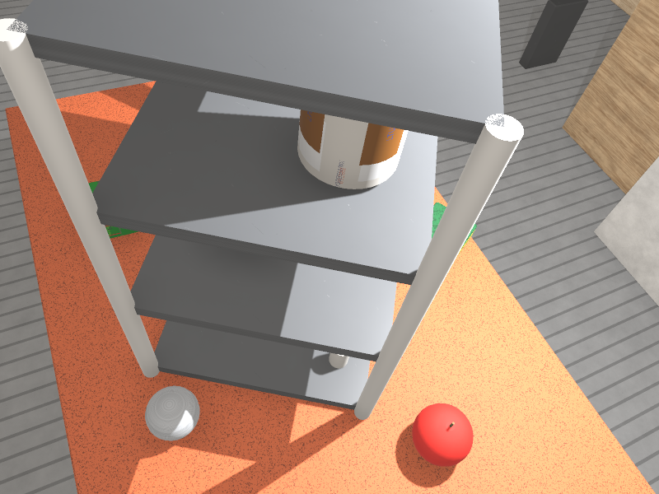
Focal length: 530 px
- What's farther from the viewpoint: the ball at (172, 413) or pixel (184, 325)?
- Pixel (184, 325)
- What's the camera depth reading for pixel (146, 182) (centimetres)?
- About 38.5 cm
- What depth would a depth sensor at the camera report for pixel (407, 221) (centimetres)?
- About 39.1 cm
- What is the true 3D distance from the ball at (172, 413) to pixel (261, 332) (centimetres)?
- About 13.6 cm
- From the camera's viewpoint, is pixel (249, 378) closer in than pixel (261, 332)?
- No
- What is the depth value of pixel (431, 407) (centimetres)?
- About 56.1 cm
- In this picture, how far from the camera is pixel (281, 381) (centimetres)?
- About 59.4 cm
